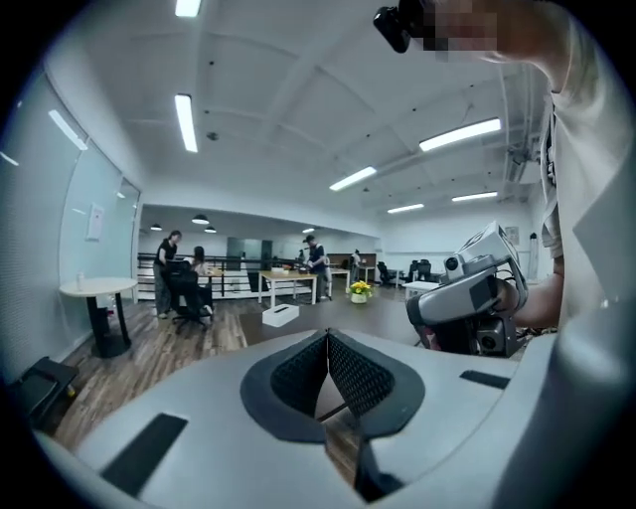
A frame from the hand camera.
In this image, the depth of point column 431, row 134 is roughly 2.18 m.
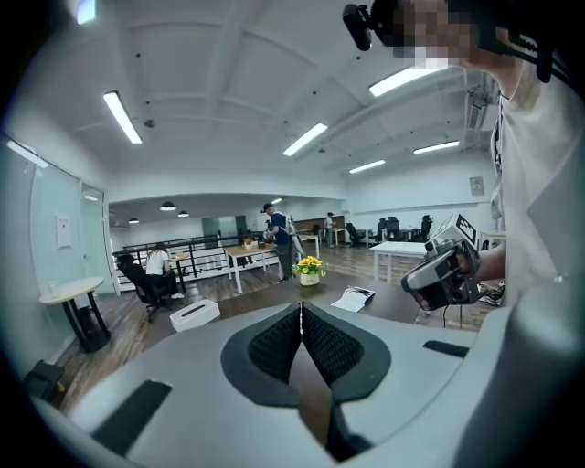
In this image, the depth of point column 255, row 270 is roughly 3.78 m.
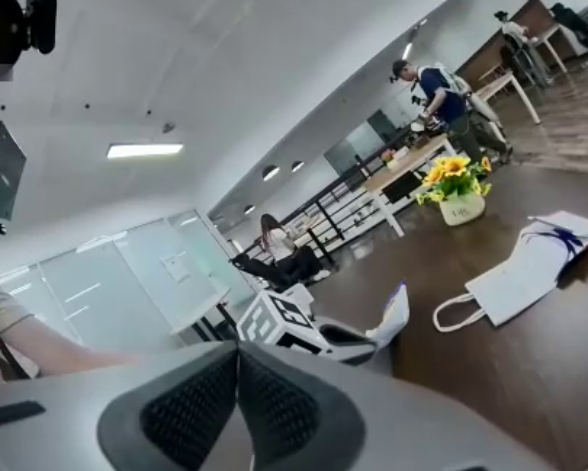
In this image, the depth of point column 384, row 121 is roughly 5.89 m.
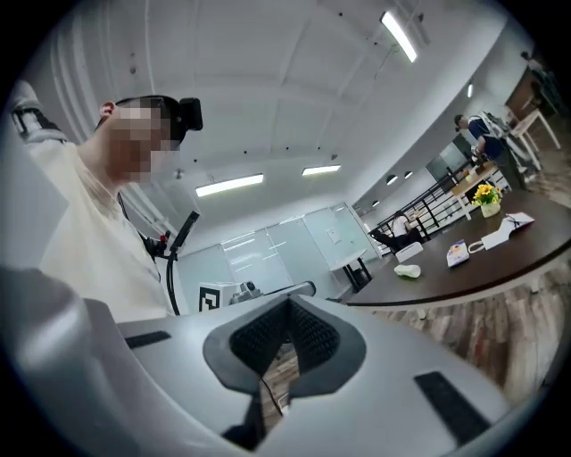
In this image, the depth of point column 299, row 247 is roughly 3.48 m.
